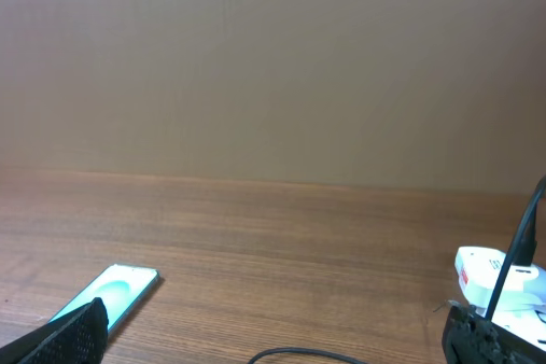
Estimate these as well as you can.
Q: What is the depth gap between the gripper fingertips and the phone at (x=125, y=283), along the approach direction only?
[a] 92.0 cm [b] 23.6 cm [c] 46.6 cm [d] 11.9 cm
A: b
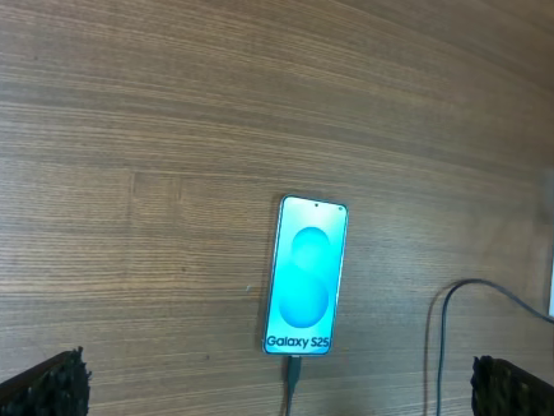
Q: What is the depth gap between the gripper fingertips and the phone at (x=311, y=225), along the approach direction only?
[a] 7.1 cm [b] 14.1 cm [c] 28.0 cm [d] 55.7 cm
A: c
